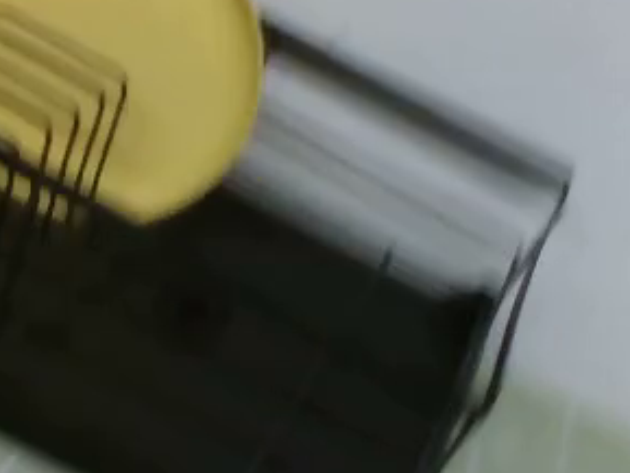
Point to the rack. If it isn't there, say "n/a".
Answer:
(x=177, y=356)
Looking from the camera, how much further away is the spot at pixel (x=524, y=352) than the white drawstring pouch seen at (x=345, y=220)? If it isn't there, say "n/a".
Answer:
n/a
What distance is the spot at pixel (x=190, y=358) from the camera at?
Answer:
576 millimetres
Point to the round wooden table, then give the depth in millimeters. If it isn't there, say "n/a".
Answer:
n/a
